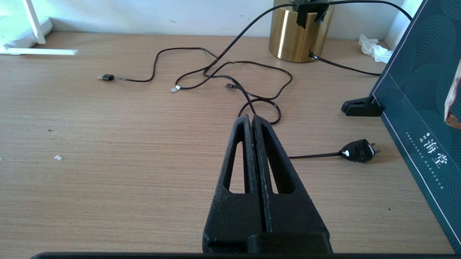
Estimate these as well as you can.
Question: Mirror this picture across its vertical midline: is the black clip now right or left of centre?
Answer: Left

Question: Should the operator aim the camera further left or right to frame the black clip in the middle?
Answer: Right

